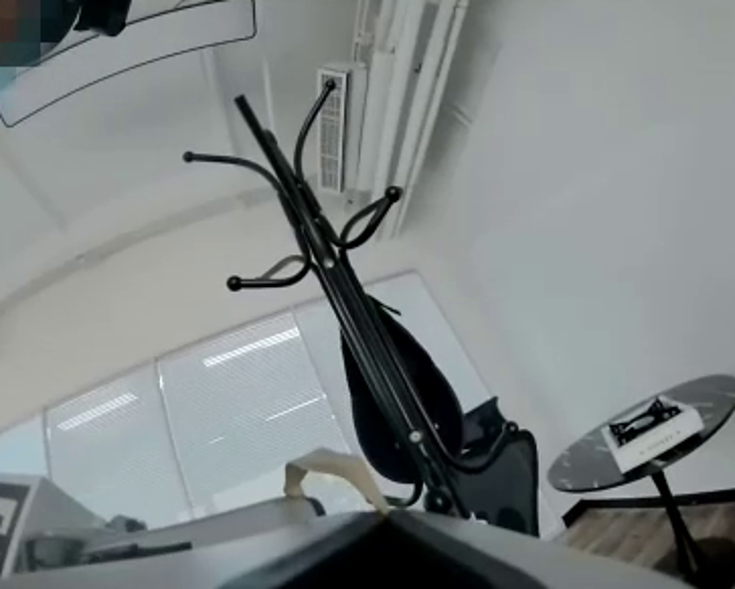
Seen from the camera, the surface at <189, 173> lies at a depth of 2.2 meters.
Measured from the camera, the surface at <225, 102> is 1.9 meters away.
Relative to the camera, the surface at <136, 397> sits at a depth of 1.8 meters.
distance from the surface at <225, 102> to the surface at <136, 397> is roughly 2.1 meters
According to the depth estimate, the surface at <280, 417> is 1.8 meters from the camera.
